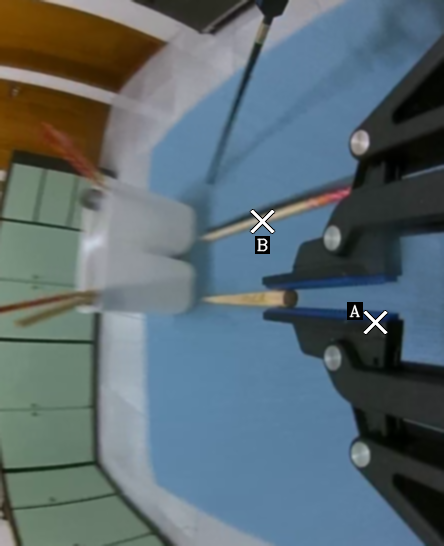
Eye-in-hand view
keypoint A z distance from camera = 6.6 centimeters
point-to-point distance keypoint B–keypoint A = 24.5 centimeters
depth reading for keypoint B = 30.2 centimeters
